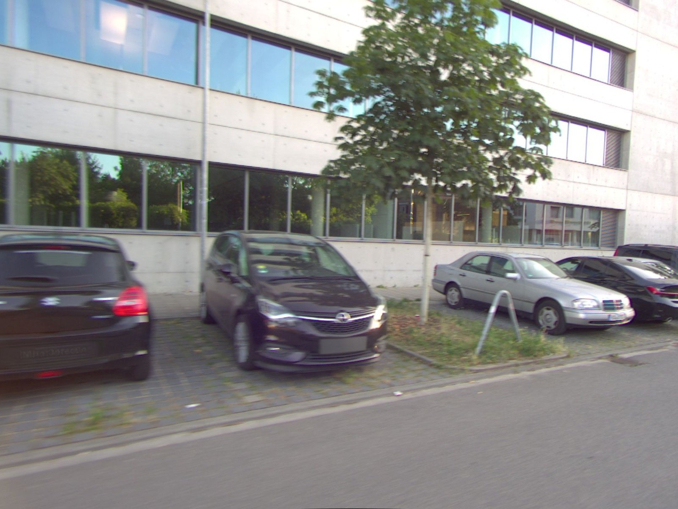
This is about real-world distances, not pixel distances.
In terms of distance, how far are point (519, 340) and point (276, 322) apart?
155 inches

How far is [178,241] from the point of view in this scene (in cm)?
1046

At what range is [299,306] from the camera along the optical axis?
4.43 meters

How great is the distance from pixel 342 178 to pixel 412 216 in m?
34.8

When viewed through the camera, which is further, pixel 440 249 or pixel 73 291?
pixel 440 249

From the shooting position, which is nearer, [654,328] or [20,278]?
[20,278]

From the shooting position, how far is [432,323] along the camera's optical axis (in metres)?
7.62

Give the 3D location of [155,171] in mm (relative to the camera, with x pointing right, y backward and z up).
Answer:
(-22704, -52813, 9910)

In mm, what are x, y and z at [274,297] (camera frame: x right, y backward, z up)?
(-717, -4707, -469)

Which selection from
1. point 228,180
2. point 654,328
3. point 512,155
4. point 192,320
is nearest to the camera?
point 512,155

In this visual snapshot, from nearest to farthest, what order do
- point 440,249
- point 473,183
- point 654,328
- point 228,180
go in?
1. point 473,183
2. point 654,328
3. point 440,249
4. point 228,180

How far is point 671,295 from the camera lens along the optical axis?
8.32 meters

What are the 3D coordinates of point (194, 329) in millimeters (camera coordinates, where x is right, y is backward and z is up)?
(-2320, -6812, -1165)

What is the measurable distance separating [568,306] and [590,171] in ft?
44.0

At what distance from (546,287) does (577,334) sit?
1015 millimetres

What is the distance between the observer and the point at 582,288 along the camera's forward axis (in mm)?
7598

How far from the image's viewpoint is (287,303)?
14.8 feet

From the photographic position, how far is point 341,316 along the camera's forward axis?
461 centimetres

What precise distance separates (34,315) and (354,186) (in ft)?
16.6

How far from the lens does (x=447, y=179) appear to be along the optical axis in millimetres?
6662

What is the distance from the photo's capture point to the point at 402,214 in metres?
31.5

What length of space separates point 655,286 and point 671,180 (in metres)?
16.4

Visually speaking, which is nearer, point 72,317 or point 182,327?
point 72,317
